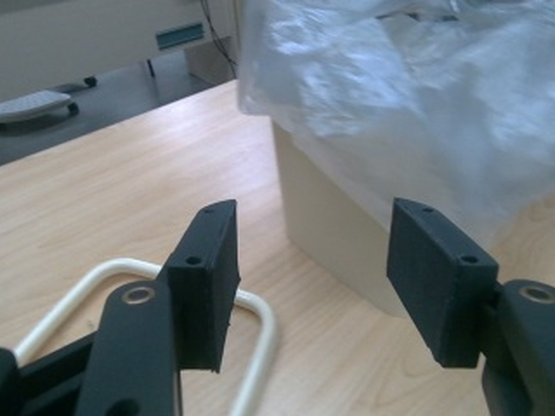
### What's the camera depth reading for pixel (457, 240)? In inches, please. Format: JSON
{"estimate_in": 3.1}

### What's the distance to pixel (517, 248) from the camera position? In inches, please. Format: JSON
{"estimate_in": 12.2}

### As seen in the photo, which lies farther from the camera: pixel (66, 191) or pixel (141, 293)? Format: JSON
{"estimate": "pixel (66, 191)"}

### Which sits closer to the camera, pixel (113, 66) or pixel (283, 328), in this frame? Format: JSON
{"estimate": "pixel (283, 328)"}

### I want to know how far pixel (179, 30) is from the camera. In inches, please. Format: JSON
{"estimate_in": 59.8}

